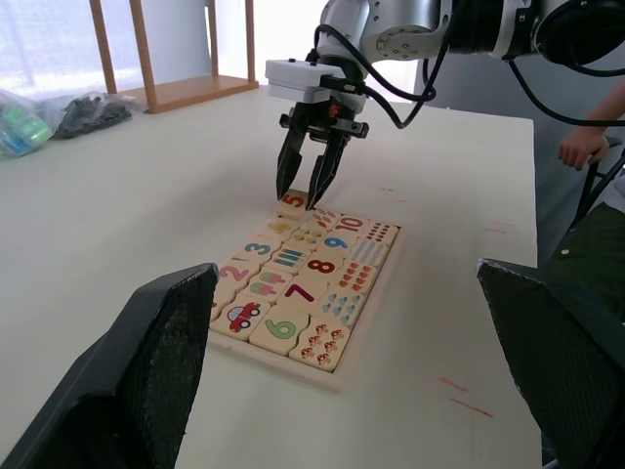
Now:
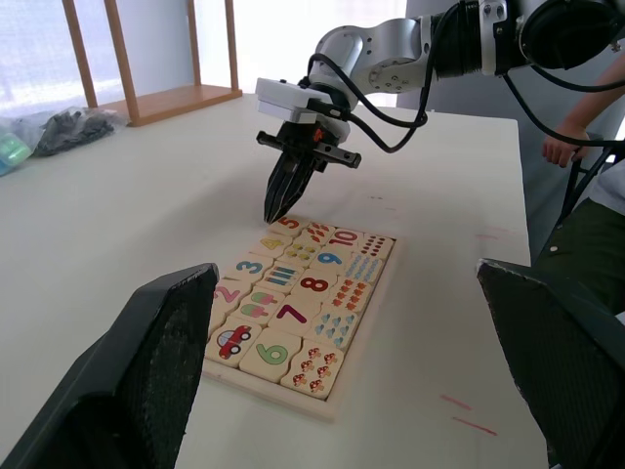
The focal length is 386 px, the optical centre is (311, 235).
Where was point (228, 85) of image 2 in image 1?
[244, 76]
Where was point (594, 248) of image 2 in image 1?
[605, 252]
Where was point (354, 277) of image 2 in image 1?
[360, 261]
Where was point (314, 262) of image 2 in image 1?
[321, 245]
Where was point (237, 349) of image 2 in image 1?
[247, 324]
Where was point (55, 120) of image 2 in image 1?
[75, 104]
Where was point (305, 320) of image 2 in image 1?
[312, 299]
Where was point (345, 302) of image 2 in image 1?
[351, 283]
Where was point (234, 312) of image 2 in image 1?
[244, 290]
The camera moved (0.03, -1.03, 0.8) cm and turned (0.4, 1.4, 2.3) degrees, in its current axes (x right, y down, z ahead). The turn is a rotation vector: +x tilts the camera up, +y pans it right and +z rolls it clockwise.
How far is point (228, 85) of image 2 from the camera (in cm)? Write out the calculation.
Match in image 1: (244, 76)
Lens distortion: small
Without the rotation = (244, 76) rotated by (-0.4, -1.4, -2.3) degrees = (228, 81)
Parallax in y = 81 - 85 = -4 px, too small to triangulate
Depth by eye ~ 94.5 cm
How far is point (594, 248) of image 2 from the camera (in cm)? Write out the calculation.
Match in image 1: (605, 252)
Lens distortion: small
Without the rotation = (605, 252) rotated by (-0.4, -1.4, -2.3) degrees = (591, 243)
Parallax in y = 243 - 248 = -5 px, too small to triangulate
Depth by eye ~ 83.6 cm
